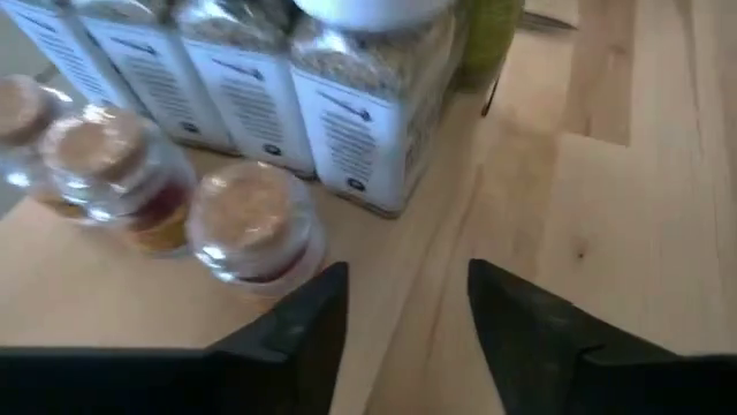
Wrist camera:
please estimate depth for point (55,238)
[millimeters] 172 mm
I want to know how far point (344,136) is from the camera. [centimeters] 13.2 cm
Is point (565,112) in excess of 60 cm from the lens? No
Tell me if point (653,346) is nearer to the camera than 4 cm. No
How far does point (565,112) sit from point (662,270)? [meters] 0.119 m
